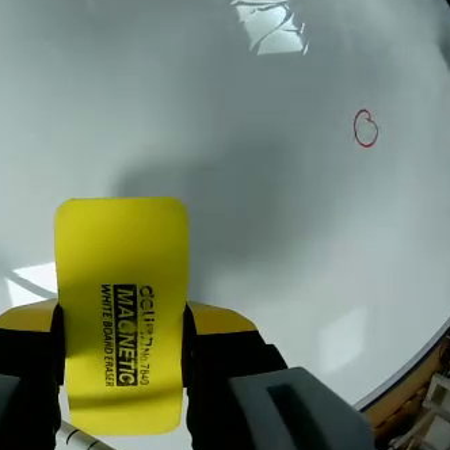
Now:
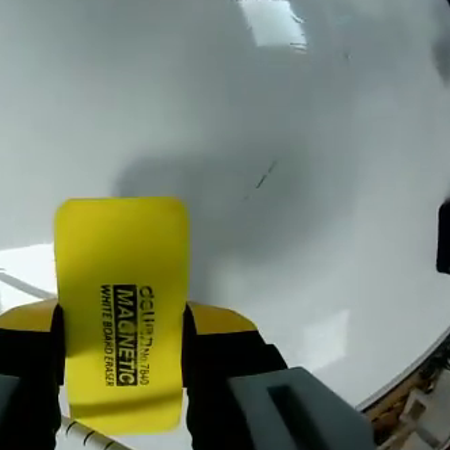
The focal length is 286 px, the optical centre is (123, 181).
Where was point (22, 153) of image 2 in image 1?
[174, 111]
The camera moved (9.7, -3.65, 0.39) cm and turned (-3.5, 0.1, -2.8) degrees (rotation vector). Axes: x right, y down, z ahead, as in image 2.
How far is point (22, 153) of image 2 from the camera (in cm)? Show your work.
Match in image 1: (174, 111)
Lens distortion: too large to triangulate
Depth ≈ 16.9 cm
